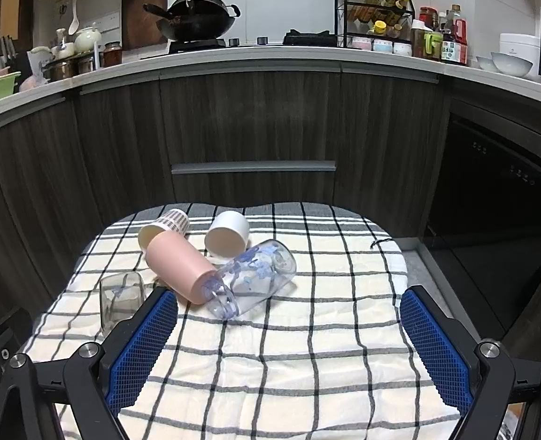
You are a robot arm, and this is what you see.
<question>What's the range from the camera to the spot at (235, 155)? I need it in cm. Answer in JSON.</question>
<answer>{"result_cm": 97.7}</answer>
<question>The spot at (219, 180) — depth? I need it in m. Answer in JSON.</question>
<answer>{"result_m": 1.019}</answer>
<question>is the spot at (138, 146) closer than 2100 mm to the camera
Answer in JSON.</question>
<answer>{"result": true}</answer>
